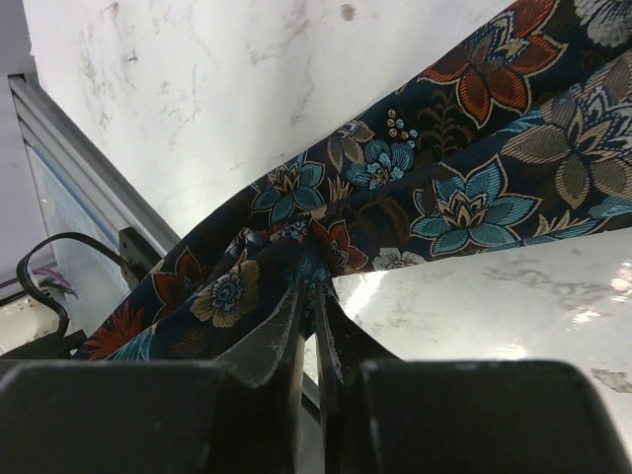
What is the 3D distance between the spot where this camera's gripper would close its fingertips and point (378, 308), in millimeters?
42

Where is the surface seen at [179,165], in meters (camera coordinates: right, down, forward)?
(-0.083, -0.045, 0.238)

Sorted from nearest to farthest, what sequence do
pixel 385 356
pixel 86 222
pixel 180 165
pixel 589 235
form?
pixel 385 356 → pixel 589 235 → pixel 180 165 → pixel 86 222

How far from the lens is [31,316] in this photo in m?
0.584

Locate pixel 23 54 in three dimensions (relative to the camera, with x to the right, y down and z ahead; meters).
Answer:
(-0.283, -0.178, 0.373)

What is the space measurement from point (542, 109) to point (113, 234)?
36.7 centimetres

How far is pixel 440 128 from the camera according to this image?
0.118m

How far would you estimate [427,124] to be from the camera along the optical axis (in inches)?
4.72

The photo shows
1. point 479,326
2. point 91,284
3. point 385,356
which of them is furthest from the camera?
point 91,284

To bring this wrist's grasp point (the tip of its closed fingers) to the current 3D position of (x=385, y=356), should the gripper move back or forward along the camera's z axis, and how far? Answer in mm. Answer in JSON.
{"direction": "back", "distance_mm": 68}

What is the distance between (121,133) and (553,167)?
0.270 metres

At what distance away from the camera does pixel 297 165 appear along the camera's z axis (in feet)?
0.512

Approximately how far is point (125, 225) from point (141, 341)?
9.71 inches

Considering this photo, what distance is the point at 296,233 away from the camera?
142 mm

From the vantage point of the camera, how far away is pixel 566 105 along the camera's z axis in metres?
0.089

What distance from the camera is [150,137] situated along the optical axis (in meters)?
0.248

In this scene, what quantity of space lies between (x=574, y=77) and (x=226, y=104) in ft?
0.471

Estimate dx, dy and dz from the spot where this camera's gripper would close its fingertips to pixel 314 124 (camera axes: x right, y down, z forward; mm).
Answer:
(2, -67, 8)

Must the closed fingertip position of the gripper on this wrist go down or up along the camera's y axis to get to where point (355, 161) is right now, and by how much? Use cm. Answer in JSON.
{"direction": "up", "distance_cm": 4.9}

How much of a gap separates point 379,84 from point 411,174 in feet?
0.117

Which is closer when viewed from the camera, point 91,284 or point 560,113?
point 560,113

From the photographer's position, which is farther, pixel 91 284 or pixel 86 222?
pixel 91 284

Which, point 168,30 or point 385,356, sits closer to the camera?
point 385,356

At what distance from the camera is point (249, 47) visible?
6.41 inches

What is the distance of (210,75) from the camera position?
0.186m

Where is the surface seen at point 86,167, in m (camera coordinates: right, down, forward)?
(-0.204, -0.063, 0.343)

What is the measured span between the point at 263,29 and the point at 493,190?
111 mm
